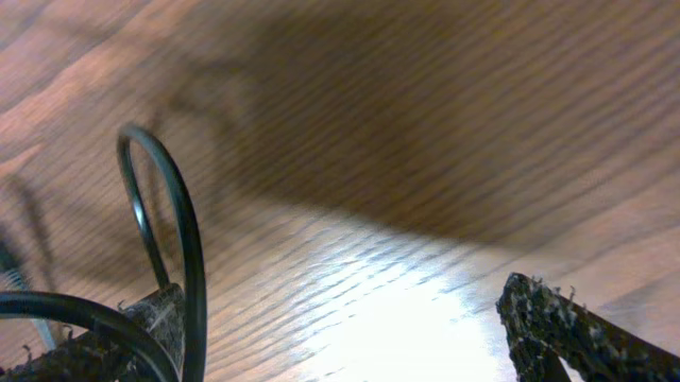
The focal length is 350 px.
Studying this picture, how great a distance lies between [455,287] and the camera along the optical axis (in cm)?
13.5

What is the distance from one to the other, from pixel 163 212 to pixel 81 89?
6.7cm

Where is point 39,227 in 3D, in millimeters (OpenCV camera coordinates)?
(-144, 19, 165)

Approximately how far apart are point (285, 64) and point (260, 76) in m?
0.011

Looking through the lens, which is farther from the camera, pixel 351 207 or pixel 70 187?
pixel 70 187

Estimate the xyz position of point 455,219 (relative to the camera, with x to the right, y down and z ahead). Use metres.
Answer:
(0.045, 0.011, 0.132)

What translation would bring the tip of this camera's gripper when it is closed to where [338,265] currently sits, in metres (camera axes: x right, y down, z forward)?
(0.001, -0.003, 0.047)

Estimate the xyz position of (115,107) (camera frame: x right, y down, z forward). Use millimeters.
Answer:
(-98, -36, 152)

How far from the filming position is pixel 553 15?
0.120 metres

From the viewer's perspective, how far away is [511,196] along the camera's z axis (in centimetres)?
12.8

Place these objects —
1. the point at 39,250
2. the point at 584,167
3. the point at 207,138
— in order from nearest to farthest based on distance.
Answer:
1. the point at 584,167
2. the point at 207,138
3. the point at 39,250

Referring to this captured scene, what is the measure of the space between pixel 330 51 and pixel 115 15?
97 mm

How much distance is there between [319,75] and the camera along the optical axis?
135 millimetres

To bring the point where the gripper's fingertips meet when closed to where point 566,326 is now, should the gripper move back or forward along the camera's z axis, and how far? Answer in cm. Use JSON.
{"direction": "back", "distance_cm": 2.2}

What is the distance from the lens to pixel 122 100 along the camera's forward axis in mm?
151

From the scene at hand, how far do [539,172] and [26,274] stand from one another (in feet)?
0.779

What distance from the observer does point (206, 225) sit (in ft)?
0.493

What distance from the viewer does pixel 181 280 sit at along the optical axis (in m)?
0.155

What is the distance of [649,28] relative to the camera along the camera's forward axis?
0.378 ft

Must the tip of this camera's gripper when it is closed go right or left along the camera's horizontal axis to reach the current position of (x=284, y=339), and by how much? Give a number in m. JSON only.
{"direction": "left", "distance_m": 0.023}

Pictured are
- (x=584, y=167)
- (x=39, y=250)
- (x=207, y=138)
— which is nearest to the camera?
(x=584, y=167)

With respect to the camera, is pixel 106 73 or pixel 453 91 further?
pixel 106 73

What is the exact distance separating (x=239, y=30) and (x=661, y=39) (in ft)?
0.495

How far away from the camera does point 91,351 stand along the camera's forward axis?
6.4cm

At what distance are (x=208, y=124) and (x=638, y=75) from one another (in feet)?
0.526

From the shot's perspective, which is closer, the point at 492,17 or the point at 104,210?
the point at 492,17

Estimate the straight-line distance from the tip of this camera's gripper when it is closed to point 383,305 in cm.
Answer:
5.1
